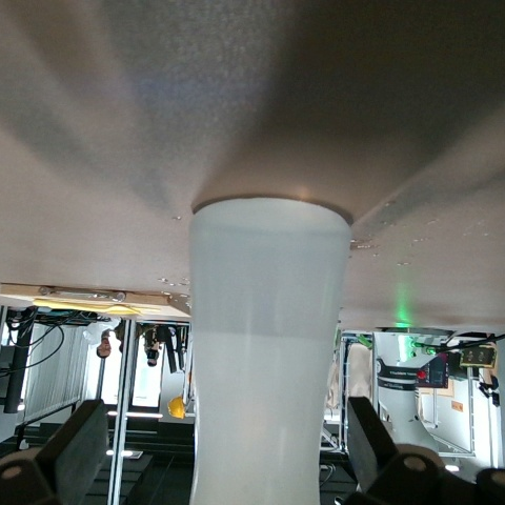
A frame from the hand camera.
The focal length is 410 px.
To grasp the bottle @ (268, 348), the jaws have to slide right.
